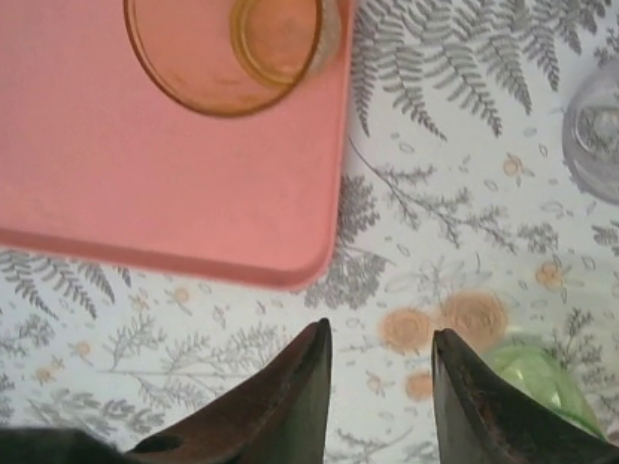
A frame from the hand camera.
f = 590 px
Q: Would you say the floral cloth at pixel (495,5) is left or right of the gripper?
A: right
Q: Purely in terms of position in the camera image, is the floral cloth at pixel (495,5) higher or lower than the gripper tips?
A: In the camera image, the floral cloth at pixel (495,5) appears higher than the gripper tips.
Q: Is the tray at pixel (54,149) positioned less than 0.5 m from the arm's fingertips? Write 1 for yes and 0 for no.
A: 1
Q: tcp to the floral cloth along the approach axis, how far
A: 0.214 m or so.
